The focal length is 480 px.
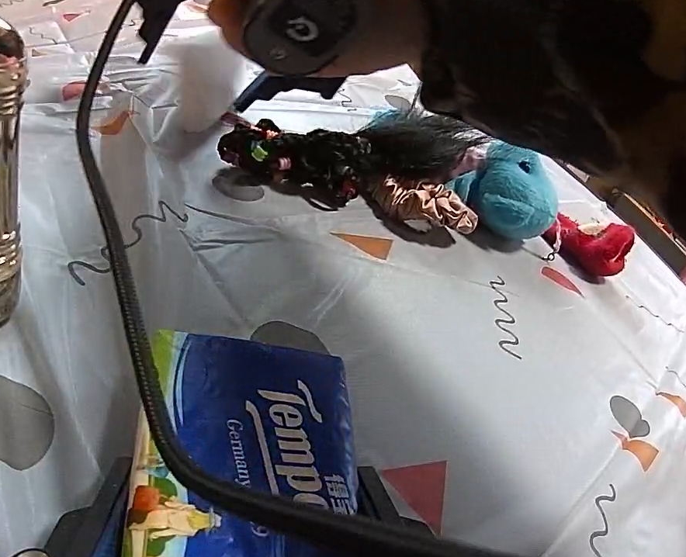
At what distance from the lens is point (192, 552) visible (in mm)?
77

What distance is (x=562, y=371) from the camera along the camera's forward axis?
0.23 meters

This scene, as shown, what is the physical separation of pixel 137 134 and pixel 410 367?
0.655 ft

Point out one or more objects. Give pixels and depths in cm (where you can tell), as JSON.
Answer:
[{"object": "brown scrunchie", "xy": [425, 203], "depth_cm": 26.4}, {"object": "red plush", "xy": [596, 246], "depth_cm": 33.5}, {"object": "blue plush", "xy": [511, 192], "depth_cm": 28.9}, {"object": "blue Tempo tissue pack", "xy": [247, 475], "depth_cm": 9.4}, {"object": "black beaded hair tie", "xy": [293, 160]}]

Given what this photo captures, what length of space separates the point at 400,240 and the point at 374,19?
0.15 m

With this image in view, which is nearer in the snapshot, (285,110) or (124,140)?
(124,140)

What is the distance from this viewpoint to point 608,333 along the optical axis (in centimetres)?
28.9

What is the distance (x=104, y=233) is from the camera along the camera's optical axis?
0.569 feet

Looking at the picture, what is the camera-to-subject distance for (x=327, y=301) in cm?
19.9

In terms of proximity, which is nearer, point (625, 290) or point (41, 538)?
point (41, 538)

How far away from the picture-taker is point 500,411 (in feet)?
0.61

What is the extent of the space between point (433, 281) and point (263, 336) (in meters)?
0.11

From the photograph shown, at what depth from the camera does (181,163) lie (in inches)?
9.63

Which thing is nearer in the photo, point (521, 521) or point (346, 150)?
point (521, 521)

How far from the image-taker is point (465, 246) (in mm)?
293

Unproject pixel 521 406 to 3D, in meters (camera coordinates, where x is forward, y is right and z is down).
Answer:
(0.194, 0.080, 0.053)

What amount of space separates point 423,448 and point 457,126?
0.728 feet

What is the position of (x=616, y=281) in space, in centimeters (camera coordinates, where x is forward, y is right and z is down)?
(37.6, 24.6, -0.6)
